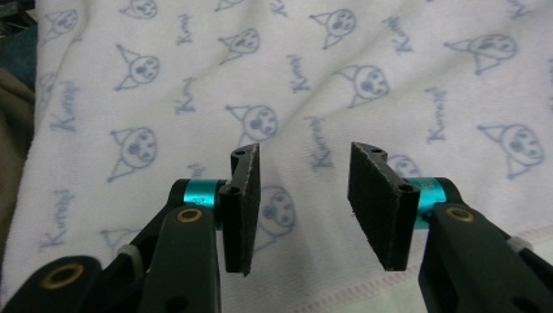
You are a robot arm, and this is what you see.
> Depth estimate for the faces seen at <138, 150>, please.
Maybe 0.180m.
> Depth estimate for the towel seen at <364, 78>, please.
Maybe 0.186m.
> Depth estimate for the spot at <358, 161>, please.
Maybe 0.103m.
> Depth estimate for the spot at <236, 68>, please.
Maybe 0.200m.
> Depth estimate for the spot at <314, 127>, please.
Maybe 0.175m.
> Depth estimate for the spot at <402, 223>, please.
Maybe 0.075m.
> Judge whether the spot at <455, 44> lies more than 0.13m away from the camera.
Yes.
